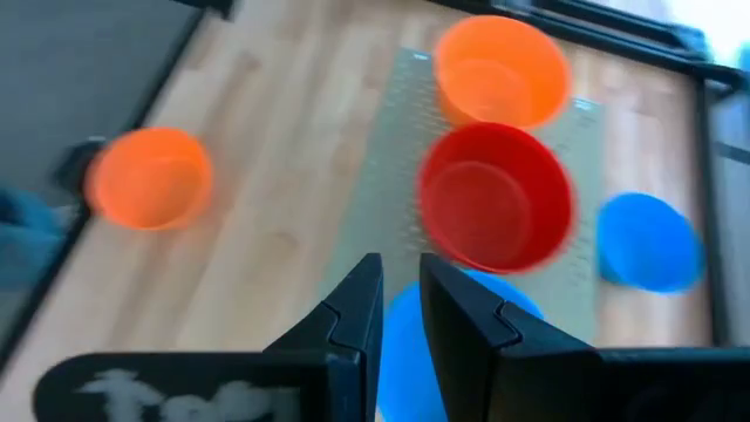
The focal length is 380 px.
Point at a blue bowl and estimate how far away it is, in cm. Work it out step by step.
Pixel: (649, 247)
Edges: (650, 196), (650, 290)
Size in the image = 290 - 196 = 94 px
True size: about 11.3 cm
Distance = focal length * true size / size in the image = 380 * 11.3 / 94 = 45.7 cm
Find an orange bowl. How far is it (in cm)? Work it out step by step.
Pixel: (149, 174)
Edges: (148, 128), (148, 229)
Size in the image = 229 - 128 = 101 px
True size: about 11.1 cm
Distance = focal length * true size / size in the image = 380 * 11.1 / 101 = 41.8 cm
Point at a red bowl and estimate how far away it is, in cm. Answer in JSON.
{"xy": [496, 197], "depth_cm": 32.2}
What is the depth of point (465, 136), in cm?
30.0
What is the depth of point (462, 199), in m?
0.318
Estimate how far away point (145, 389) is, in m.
0.036
